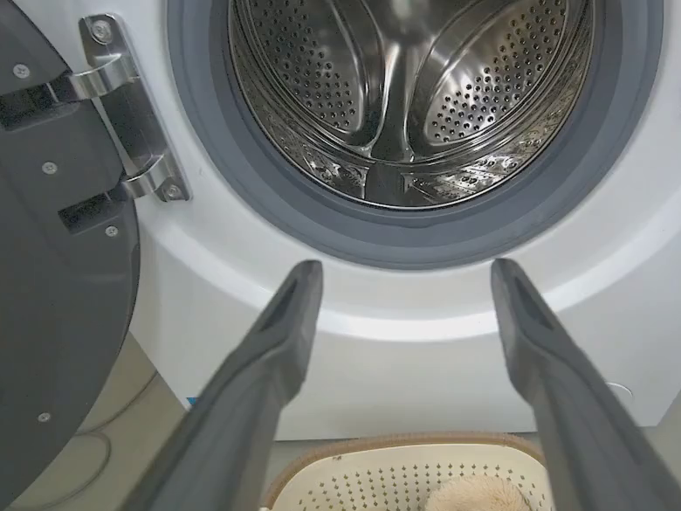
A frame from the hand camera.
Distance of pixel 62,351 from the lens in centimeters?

34.8

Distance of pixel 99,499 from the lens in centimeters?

63.1

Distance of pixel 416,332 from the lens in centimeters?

43.8

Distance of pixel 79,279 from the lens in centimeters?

33.3

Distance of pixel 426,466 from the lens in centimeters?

46.2

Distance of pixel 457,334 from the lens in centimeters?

42.6

